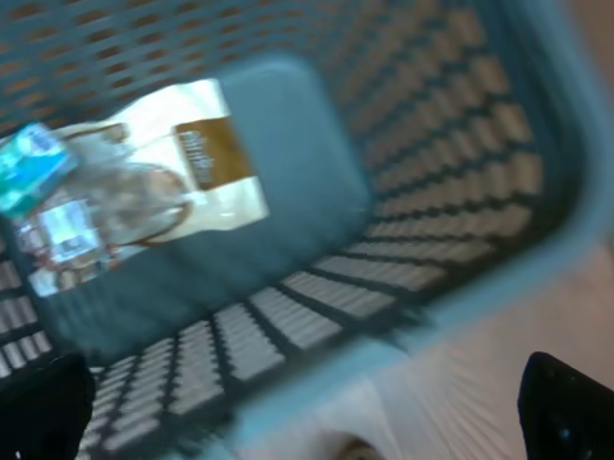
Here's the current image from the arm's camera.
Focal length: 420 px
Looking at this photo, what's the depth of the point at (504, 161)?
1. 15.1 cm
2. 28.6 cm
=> 2.
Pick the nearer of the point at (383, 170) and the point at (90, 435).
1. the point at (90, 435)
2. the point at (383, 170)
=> 1.
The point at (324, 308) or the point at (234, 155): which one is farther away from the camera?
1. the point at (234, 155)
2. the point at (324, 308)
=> 1.
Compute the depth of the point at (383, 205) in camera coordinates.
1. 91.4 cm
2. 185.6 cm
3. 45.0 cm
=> 3.
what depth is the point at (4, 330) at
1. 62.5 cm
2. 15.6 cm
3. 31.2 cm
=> 3.
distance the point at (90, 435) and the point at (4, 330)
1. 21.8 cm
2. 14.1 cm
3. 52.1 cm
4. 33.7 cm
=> 2.
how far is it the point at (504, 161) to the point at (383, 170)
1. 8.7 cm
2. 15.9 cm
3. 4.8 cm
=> 2.
